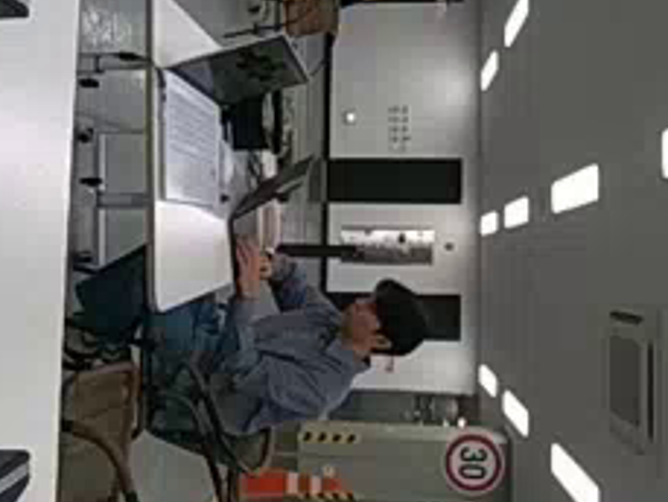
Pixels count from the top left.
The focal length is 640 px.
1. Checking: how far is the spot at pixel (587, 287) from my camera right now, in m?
4.684
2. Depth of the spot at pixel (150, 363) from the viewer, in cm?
185.3
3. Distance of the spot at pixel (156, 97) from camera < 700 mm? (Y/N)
N
